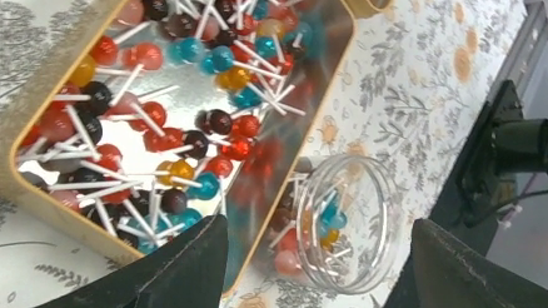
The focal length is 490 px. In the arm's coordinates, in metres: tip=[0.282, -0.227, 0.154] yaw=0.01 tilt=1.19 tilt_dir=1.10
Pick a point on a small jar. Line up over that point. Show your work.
Small jar: pixel (334, 224)
Spot straight below the gripper: (121, 222)
Error right in the picture ≈ 0.142 m
Error up in the picture ≈ -0.002 m
Picture right, in the arm's axes = (cos(yaw), sin(yaw)) = (cos(0.01), sin(0.01)) = (1.000, 0.010)
Picture up, in the arm's axes = (-sin(yaw), cos(yaw)) = (-0.010, 1.000)
Move = error right * picture right + error up * picture up = 0.142 * (1.000, 0.010) + (-0.002) * (-0.010, 1.000) = (0.142, -0.001) m
Goal = tip + move = (0.282, -0.227) + (0.142, -0.001) = (0.424, -0.228) m
Length of the move = sqrt(0.142^2 + (-0.001)^2) = 0.142 m
Already lined up (within 0.02 m)? 0.142 >= 0.02, so no
